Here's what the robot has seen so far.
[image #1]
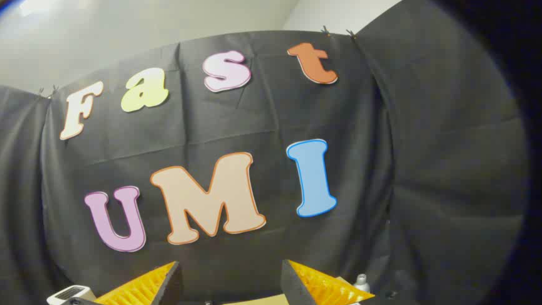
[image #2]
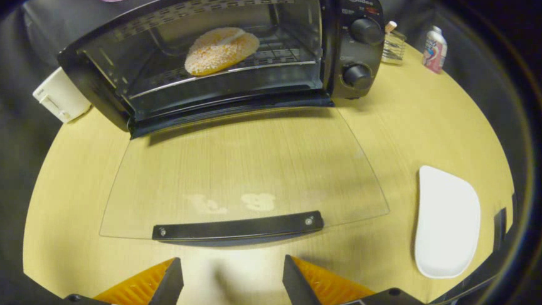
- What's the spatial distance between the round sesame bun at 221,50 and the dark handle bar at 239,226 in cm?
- Measured point to point, the round sesame bun at 221,50 and the dark handle bar at 239,226 are 20 centimeters apart.
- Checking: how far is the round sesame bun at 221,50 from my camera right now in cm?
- The camera sees the round sesame bun at 221,50 at a depth of 19 centimeters.
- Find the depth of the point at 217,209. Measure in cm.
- Looking through the camera, the point at 217,209 is about 19 centimeters away.
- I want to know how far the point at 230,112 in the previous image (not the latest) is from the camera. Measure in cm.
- Seen from the camera, the point at 230,112 in the previous image (not the latest) lies at a depth of 74 centimeters.
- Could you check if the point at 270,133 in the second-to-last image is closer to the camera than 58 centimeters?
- No
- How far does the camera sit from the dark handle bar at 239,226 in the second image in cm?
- Looking through the camera, the dark handle bar at 239,226 in the second image is about 15 centimeters away.
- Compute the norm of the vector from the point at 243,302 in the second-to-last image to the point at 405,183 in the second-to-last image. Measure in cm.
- The real-world distance between the point at 243,302 in the second-to-last image and the point at 405,183 in the second-to-last image is approximately 90 centimeters.
